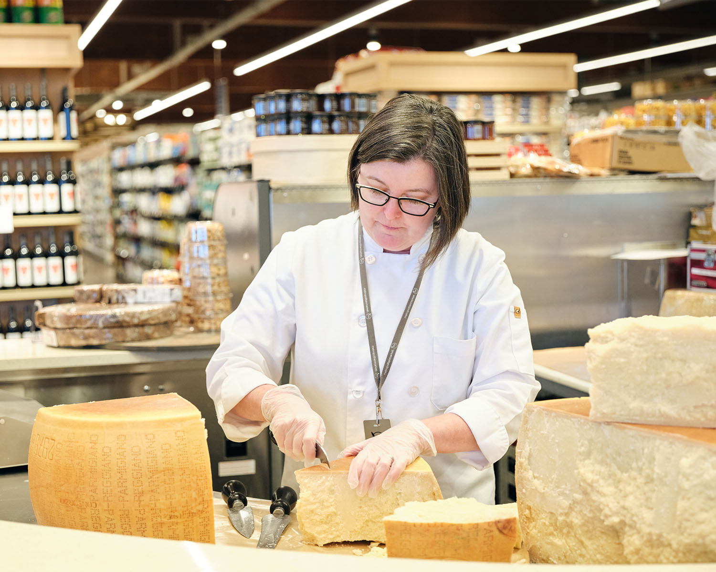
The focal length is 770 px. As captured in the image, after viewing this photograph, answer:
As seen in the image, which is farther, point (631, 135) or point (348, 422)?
point (631, 135)

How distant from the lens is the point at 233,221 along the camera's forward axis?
11.6 feet

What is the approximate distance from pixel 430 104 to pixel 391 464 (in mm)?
861

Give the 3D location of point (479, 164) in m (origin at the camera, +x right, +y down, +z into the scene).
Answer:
(0.54, -0.54, 3.47)

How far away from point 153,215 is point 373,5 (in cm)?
508

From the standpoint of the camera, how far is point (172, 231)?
1075 centimetres

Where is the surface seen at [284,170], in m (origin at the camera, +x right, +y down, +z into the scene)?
(-0.31, -0.49, 3.27)

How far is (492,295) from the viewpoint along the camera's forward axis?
1.91 meters

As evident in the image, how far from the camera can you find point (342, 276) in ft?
6.62

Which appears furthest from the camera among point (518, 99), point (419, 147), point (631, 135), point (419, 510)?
point (518, 99)

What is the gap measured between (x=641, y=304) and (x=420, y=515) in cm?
287

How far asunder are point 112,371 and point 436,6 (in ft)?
33.3

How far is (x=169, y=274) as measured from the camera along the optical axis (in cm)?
348

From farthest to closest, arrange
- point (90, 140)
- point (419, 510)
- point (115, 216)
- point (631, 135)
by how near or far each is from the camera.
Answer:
1. point (90, 140)
2. point (115, 216)
3. point (631, 135)
4. point (419, 510)

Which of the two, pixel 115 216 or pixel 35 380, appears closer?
pixel 35 380

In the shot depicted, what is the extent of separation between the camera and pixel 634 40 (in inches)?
544

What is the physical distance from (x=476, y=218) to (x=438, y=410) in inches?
66.0

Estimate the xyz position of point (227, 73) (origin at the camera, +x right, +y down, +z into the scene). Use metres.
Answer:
(-2.63, -4.31, 15.66)

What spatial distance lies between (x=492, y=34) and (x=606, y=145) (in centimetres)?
1086

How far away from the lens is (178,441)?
134cm

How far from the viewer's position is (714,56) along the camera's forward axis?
13.1 metres

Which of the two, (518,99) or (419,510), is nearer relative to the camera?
(419,510)

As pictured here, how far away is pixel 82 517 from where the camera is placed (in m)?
1.31
